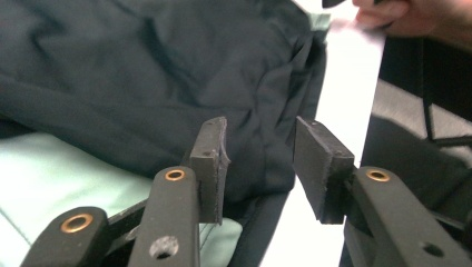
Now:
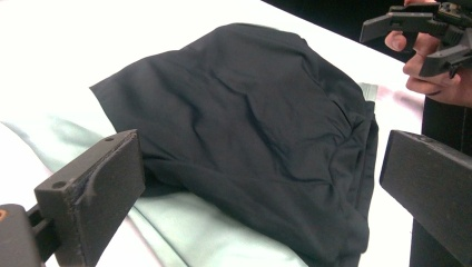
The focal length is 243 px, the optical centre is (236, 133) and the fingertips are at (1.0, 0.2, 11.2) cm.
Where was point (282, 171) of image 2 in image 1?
[182, 97]
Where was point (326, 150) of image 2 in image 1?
[253, 74]
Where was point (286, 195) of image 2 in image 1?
[181, 122]
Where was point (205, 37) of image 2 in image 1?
out of view
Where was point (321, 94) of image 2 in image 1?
[256, 17]
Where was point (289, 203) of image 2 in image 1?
[182, 131]
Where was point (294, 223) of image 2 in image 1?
[181, 154]
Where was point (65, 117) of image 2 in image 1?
out of view
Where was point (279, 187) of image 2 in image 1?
[173, 114]
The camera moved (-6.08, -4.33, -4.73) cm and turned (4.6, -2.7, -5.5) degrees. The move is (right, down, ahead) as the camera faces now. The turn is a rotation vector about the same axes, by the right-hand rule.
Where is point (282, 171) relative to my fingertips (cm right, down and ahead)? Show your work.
In image 1: (182, 97)
Lens distortion: small
Corrected for the turn = (182, 97) rotated by (-4.6, 2.7, 5.5) degrees = (197, 113)
Parallax in x = 197 - 282 = -85 px
Pixels from centre = 197 - 236 = -39 px
Depth = (focal length * move right - pixels from centre * move ahead) / parallax = (243 * (-6.08) - (-39) * (-4.73)) / (-85) = (-1477.44 - 184.47) / (-85) = -1661.91 / (-85) = 19.6 cm
Right of the camera = (x - centre x) * depth / focal length = (282 - 236) * 19.6 / 243 = 3.7 cm
Down from the camera = (y - centre y) * depth / focal length = (171 - 133) * 19.6 / 243 = 3.1 cm
Offset = (right, down, depth) - fingertips = (3.7, 3.1, 19.6) - (1.0, 0.2, 11.2) = (2.7, 2.9, 8.4) cm
Between the fingers? no
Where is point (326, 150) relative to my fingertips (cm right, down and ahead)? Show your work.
In image 1: (253, 74)
Lens distortion: small
Corrected for the turn = (253, 74) rotated by (-4.6, 2.7, 5.5) degrees = (269, 96)
Parallax in x = 269 - 326 = -57 px
Pixels from centre = 269 - 236 = 33 px
Depth = (focal length * move right - pixels from centre * move ahead) / parallax = (243 * (-6.08) - 33 * (-4.73)) / (-57) = (-1477.44 - (-156.09)) / (-57) = -1321.35 / (-57) = 23.2 cm
Right of the camera = (x - centre x) * depth / focal length = (326 - 236) * 23.2 / 243 = 8.6 cm
Down from the camera = (y - centre y) * depth / focal length = (150 - 133) * 23.2 / 243 = 1.6 cm
Offset = (right, down, depth) - fingertips = (8.6, 1.6, 23.2) - (1.0, 0.2, 11.2) = (7.6, 1.4, 12.0) cm
Between the fingers? no
